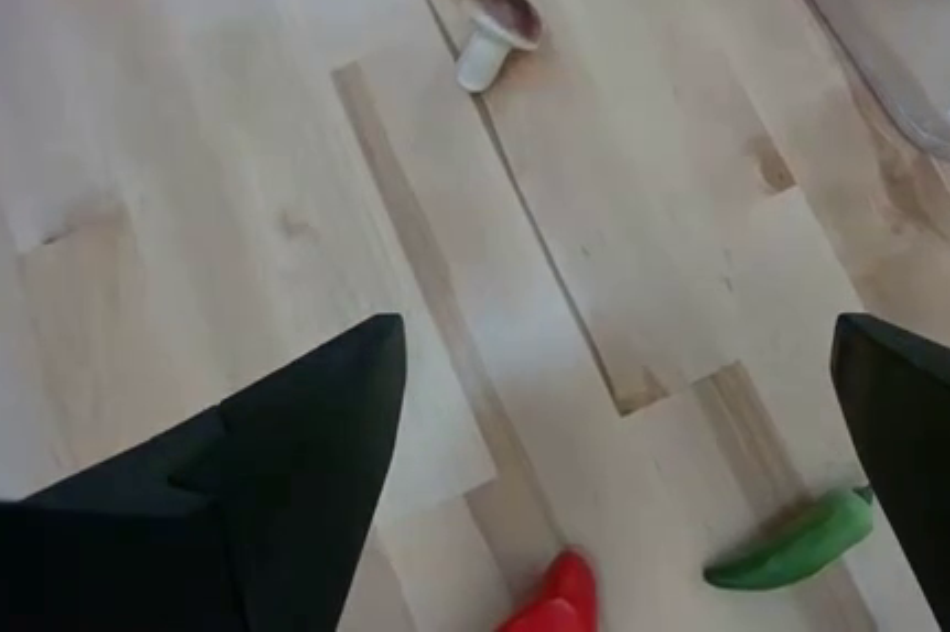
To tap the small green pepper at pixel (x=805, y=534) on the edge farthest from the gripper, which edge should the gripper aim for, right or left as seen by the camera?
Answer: right
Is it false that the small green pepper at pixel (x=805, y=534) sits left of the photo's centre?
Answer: yes
